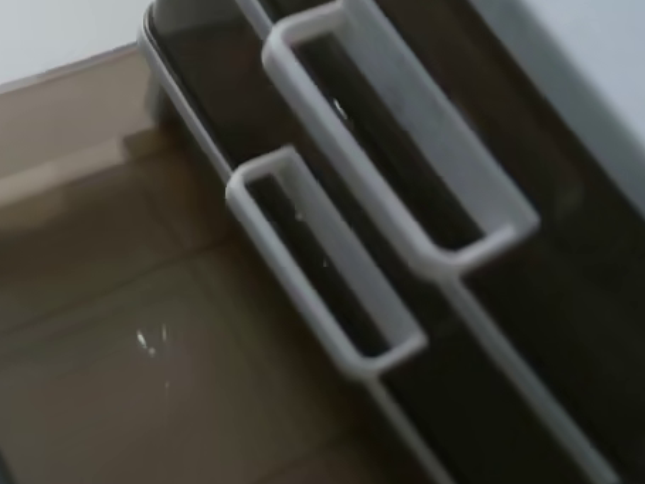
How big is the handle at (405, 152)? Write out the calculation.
Physical size: about 10.7 cm
Edges: (299, 13), (488, 260)
Size in the image = sqrt((488 - 299)^2 + (260 - 13)^2) = 311 px
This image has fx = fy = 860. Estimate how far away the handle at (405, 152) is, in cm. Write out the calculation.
Depth = focal length * physical size / size in the image = 860 * 10.7 / 311 = 29.6 cm
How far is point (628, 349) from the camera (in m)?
0.271
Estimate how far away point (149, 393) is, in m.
0.452
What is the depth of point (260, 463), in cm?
45.1
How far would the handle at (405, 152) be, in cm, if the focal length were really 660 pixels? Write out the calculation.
Depth = focal length * physical size / size in the image = 660 * 10.7 / 311 = 22.7 cm
